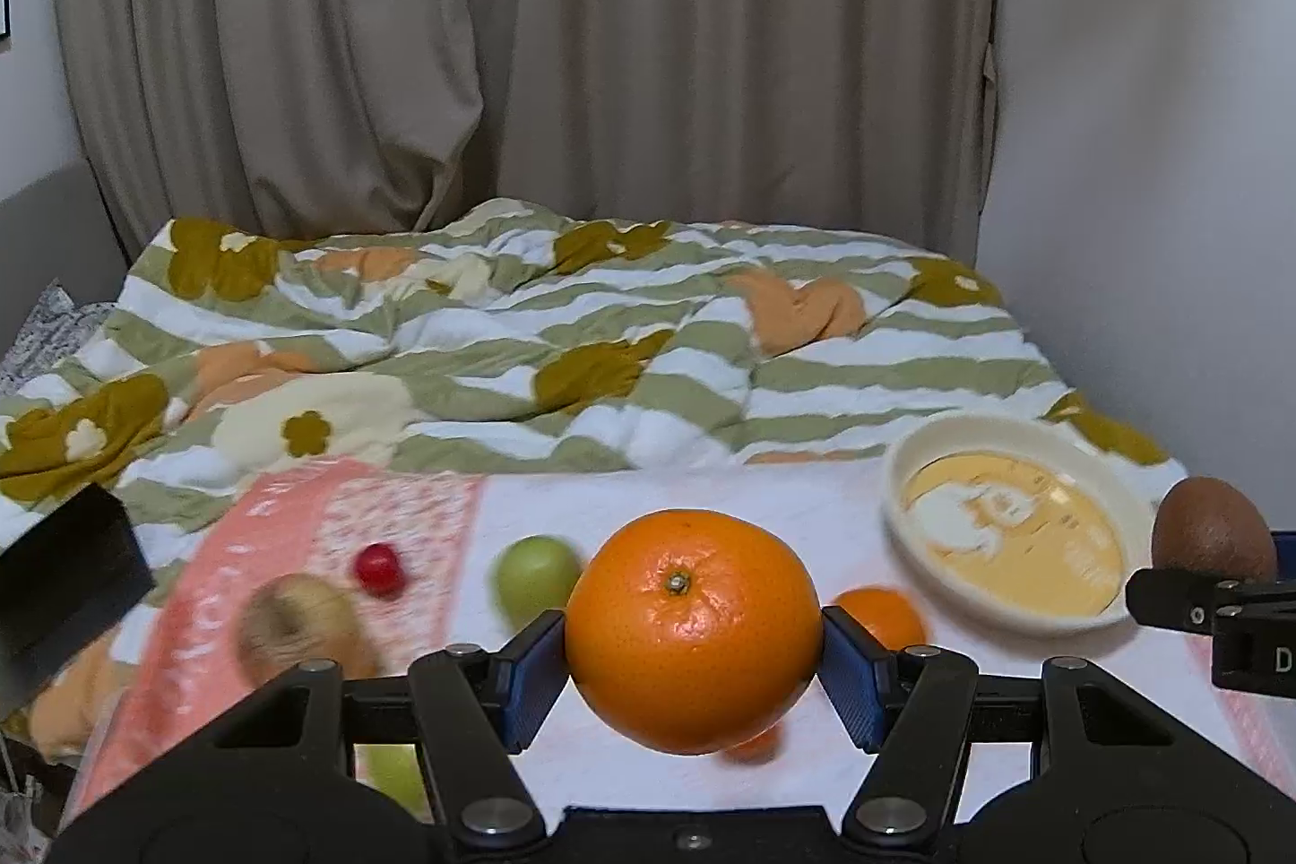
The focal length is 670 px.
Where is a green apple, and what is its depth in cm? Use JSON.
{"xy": [534, 576], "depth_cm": 32.4}
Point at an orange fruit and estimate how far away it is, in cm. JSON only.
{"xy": [694, 617], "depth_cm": 12.6}
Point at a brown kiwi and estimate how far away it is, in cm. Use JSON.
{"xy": [295, 617], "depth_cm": 27.7}
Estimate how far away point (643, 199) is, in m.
1.455
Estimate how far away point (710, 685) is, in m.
0.124
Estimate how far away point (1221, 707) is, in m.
0.293
